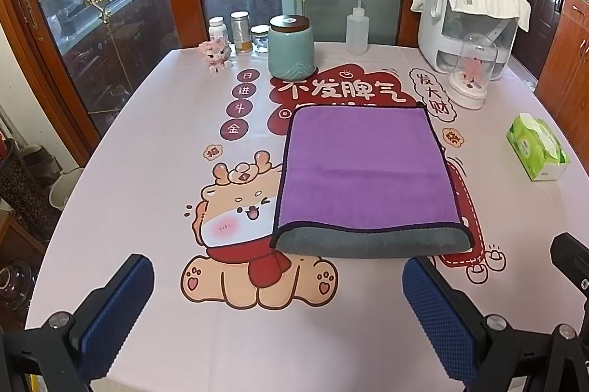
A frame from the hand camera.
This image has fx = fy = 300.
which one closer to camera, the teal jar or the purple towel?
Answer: The purple towel, by the look of it.
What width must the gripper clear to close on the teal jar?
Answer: Something like 0.102m.
